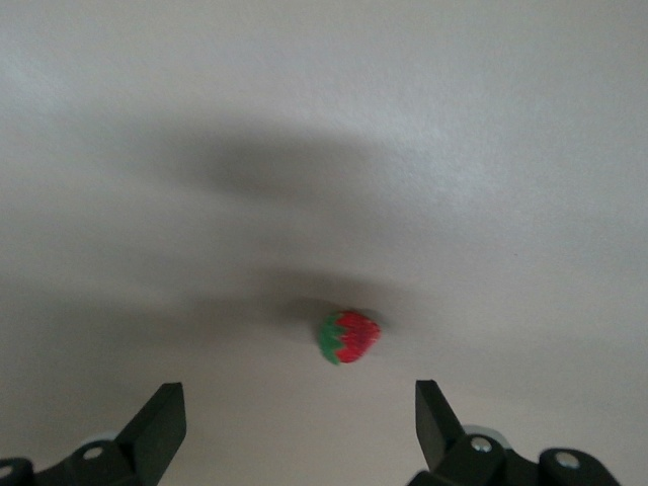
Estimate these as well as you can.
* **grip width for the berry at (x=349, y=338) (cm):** 3.3
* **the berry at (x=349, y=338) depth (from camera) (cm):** 21.9
